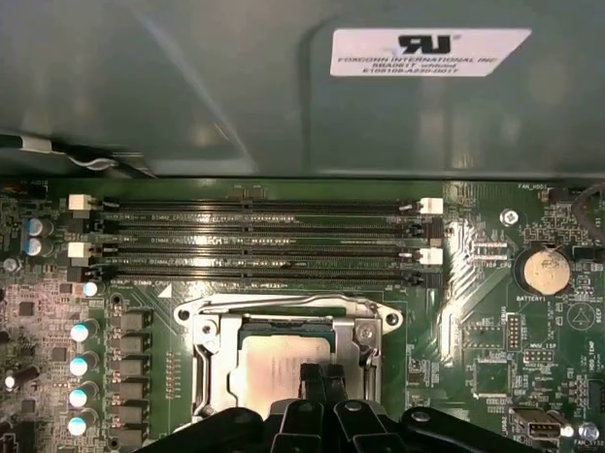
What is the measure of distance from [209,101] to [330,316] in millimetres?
110

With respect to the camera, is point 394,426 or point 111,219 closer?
point 394,426

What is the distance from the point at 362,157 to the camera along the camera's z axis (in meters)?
0.143

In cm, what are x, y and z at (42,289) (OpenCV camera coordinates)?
(-12.1, 2.9, 17.6)

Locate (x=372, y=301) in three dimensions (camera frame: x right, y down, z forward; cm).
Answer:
(3.1, 3.3, 17.2)

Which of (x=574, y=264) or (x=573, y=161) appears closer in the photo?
(x=573, y=161)

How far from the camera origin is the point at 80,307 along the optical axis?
6.89 inches

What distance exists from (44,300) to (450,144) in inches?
7.29

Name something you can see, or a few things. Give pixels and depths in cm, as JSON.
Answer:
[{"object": "coin battery", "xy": [545, 271], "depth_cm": 16.7}, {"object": "thin metal lever", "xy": [281, 303], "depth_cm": 17.2}, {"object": "cpu cover", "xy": [363, 336], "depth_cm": 16.7}]

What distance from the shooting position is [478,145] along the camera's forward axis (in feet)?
0.412

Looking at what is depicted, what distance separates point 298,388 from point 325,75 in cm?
13.3

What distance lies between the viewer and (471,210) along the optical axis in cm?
17.5

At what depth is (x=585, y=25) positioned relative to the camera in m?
0.058

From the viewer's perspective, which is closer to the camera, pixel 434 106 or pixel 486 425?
pixel 434 106

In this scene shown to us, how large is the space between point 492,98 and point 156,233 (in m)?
0.144

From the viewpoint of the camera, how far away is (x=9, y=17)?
0.062m

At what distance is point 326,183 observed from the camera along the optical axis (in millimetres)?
175

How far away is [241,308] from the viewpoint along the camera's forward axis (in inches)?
6.78
